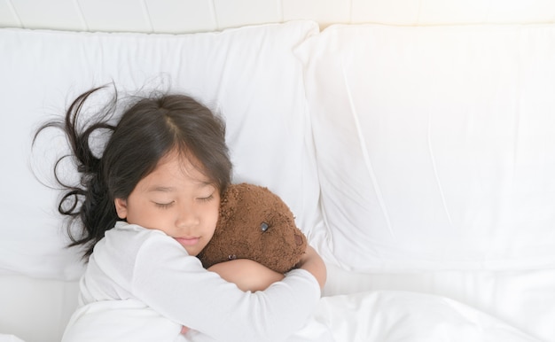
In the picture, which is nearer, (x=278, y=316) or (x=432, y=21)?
(x=278, y=316)

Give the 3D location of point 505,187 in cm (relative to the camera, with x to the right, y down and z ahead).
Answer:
(44, 3, 113)

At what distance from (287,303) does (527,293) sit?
510mm

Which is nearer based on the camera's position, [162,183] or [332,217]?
[162,183]

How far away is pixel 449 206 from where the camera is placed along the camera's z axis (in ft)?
3.76

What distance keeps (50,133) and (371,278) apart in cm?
73

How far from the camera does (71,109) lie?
1165 mm

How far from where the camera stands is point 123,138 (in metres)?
1.07

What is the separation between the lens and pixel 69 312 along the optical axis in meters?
1.21

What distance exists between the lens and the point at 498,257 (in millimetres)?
1168

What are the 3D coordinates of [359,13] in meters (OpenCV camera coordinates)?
(0.17, -0.33, 1.23)

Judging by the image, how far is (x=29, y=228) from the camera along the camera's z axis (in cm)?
121

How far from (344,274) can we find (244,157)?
0.33m

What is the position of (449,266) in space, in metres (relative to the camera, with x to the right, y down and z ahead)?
(0.35, 0.19, 1.18)

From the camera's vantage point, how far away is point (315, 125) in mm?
1215

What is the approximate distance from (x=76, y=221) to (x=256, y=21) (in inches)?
22.5

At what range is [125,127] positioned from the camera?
1.08m

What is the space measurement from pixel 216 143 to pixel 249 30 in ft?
0.99

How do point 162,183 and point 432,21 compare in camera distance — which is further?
point 432,21

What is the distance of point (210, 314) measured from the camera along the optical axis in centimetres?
93

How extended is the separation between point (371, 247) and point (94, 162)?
0.59 metres
